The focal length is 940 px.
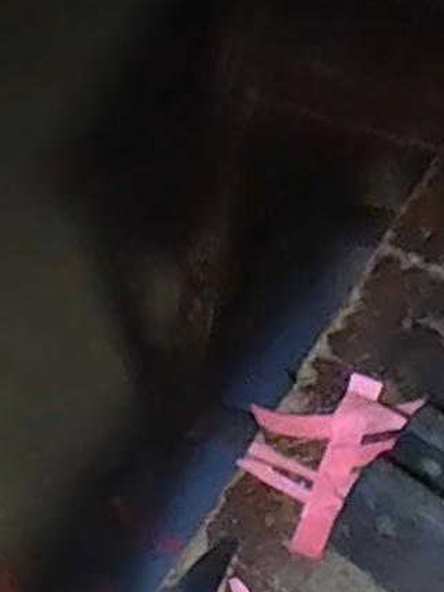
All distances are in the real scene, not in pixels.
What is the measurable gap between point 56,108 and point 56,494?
1.657 feet

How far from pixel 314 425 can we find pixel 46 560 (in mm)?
710

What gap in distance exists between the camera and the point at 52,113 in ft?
3.88

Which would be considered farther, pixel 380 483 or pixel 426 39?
pixel 426 39

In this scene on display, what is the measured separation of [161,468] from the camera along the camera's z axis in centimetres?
124.2

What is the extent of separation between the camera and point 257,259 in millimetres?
1165

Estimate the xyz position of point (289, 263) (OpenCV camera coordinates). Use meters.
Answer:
(0.080, -0.037, 1.152)

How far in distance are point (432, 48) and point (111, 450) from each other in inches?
25.75

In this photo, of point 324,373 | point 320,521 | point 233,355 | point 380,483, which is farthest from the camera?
point 233,355

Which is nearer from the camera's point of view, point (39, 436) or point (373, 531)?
point (373, 531)

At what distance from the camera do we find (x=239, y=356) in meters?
1.22

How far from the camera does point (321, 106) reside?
38.01 inches

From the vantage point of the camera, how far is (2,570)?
1190 millimetres

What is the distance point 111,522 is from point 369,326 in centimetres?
66.2

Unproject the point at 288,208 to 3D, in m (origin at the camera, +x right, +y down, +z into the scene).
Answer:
(0.073, -0.095, 1.093)

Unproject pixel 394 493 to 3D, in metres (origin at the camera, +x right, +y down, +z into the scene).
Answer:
(0.091, 0.105, 0.498)

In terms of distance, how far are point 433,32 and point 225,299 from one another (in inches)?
16.56

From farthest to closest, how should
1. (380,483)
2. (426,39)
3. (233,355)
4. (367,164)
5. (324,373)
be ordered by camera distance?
(233,355)
(367,164)
(426,39)
(324,373)
(380,483)

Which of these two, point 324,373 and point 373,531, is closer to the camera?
point 373,531

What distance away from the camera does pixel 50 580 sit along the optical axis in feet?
3.88

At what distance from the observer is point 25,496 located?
49.62 inches

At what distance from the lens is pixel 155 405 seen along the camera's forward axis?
127.6 centimetres

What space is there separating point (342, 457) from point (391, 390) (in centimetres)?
6.2
